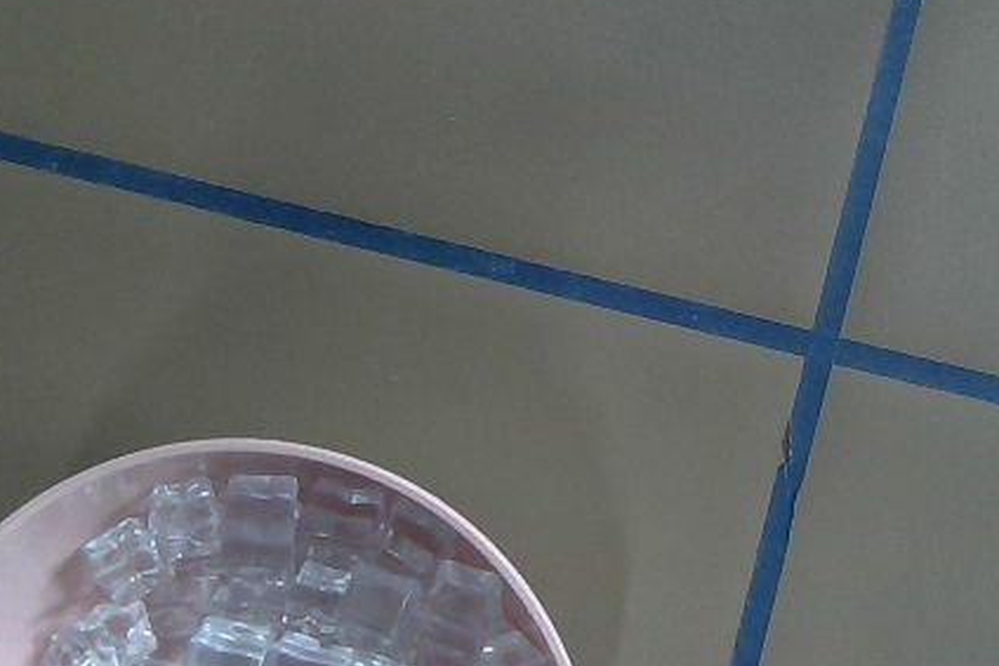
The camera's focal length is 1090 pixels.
Find the true width of the ice at (123, 554). Report lengths in meters.
Answer:
Approximately 0.022 m.
Estimate the camera's range to the ice at (123, 554). Report lengths in meters.
Answer:
That's 0.342 m.
